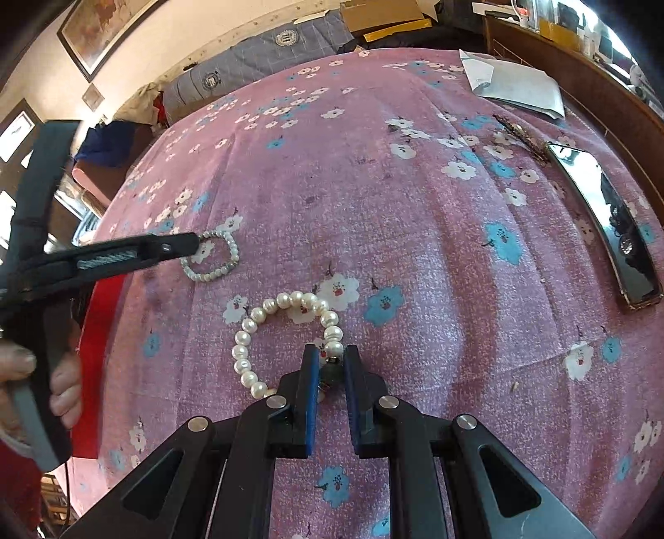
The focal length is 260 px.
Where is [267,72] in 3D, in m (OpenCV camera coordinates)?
(-0.351, -1.232, 1.051)

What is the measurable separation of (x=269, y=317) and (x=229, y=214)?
0.118 metres

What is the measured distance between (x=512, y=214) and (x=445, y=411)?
13.1 cm

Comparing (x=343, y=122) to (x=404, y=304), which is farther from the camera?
(x=343, y=122)

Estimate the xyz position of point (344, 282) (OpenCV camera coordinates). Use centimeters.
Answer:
(1.0, -0.2, 14.9)

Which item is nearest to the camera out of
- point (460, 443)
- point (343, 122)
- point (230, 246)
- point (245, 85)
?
point (460, 443)

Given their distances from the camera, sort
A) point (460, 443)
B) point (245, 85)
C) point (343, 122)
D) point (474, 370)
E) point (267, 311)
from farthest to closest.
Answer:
1. point (245, 85)
2. point (343, 122)
3. point (267, 311)
4. point (474, 370)
5. point (460, 443)

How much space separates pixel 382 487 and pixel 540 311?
0.125 m

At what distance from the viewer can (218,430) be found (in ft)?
0.219

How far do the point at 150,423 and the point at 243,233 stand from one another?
176mm

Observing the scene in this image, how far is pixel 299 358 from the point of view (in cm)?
13.7

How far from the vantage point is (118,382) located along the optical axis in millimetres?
169

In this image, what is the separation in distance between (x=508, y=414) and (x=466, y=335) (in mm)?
49

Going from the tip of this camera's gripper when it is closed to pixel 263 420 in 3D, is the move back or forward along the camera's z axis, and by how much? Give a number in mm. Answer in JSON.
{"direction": "back", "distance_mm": 60}

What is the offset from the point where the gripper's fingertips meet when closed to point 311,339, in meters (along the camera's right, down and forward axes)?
(-0.011, -0.007, 0.011)

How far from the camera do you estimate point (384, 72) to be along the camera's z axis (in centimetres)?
28.0

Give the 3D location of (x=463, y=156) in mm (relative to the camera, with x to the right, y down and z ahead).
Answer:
(109, -104, 166)

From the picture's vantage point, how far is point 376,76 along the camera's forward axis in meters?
0.277

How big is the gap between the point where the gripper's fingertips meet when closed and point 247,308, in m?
0.067

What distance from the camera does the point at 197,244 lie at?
0.186 metres

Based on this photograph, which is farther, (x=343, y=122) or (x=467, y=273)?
(x=343, y=122)

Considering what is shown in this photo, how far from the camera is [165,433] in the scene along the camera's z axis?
0.136m

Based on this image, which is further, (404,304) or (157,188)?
(157,188)

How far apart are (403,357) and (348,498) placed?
80 millimetres

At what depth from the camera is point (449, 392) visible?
105 mm

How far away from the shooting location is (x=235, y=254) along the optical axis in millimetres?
185

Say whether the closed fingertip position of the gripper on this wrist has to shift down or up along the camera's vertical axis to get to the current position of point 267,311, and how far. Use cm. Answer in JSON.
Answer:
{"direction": "up", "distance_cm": 2.1}
